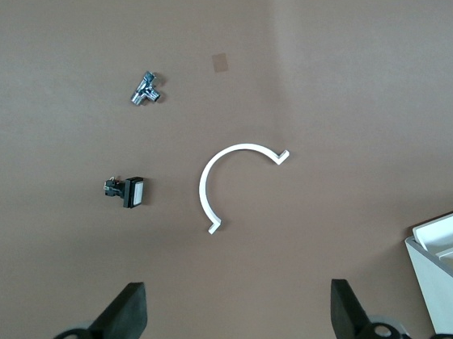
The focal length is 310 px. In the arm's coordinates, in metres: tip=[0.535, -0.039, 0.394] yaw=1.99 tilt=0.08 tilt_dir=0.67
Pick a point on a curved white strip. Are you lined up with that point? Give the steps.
Curved white strip: pixel (252, 147)
Spot straight below the gripper: (249, 167)
Offset right in the picture: about 0.006 m
Offset up in the picture: about 0.037 m
Picture right, in the arm's axes = (cos(yaw), sin(yaw)) = (cos(1.99), sin(1.99)) = (-0.407, 0.913)
Picture up, in the arm's axes = (-sin(yaw), cos(yaw)) = (-0.913, -0.407)
Move = offset right * picture right + offset up * picture up = 0.006 * (-0.407, 0.913) + 0.037 * (-0.913, -0.407) = (-0.036, -0.010) m
Goal = tip + move = (0.535, -0.039) + (-0.036, -0.010) = (0.499, -0.049) m
Distance to move = sqrt((-0.036)^2 + (-0.010)^2) = 0.037 m
Lined up (within 0.02 m)? 0.037 >= 0.02, so no
